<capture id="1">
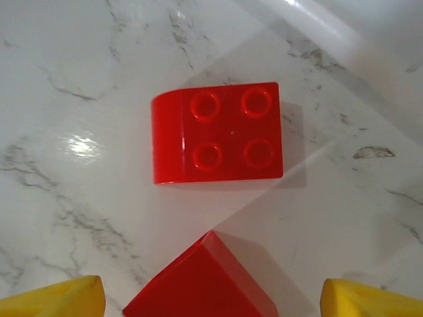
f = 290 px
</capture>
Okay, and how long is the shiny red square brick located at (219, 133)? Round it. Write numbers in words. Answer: Two inches
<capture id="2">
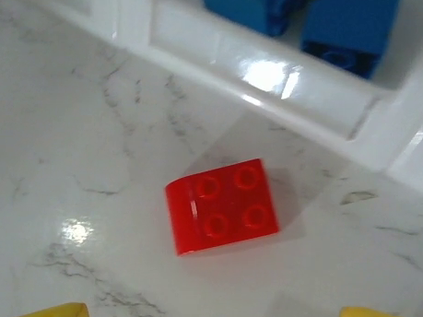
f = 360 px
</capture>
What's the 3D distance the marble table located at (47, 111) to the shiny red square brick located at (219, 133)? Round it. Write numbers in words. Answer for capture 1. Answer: Three inches
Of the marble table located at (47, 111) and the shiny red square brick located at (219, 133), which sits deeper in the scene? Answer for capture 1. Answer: The marble table
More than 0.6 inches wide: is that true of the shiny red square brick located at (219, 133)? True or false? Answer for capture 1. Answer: True
